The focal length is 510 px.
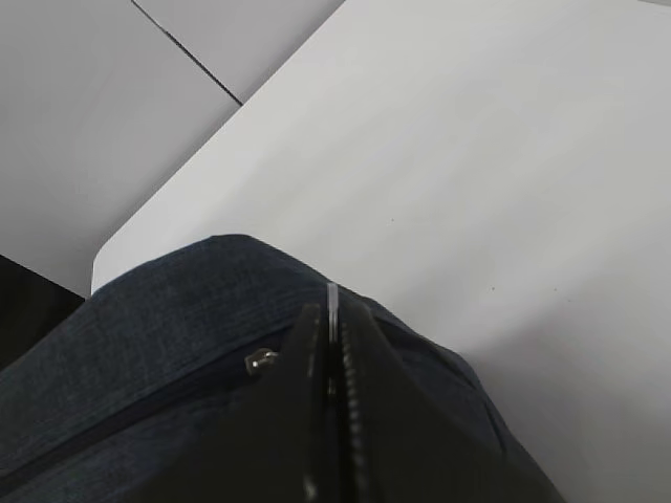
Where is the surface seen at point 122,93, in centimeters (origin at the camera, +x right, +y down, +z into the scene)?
(-30.5, -19.7, 73.3)

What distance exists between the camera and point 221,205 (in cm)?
63.1

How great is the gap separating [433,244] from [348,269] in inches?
3.02

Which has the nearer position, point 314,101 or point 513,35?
point 513,35

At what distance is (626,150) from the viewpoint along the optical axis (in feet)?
1.037

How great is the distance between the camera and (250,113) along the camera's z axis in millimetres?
751

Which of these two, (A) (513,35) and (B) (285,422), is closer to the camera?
(B) (285,422)

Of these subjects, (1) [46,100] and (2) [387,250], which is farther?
(1) [46,100]

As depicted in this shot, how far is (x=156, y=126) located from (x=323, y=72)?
279 millimetres

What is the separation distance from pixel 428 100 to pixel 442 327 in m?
0.240

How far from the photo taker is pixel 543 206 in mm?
330

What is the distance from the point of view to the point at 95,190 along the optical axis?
0.801 meters

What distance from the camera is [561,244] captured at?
0.306m

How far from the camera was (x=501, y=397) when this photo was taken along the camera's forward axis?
0.905 feet

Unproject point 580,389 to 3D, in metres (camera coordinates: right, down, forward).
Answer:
(0.119, 0.077, 0.254)

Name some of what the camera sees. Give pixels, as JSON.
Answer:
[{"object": "zipper slider", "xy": [260, 359]}]

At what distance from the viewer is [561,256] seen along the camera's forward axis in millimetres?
302

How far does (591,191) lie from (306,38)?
1.865ft
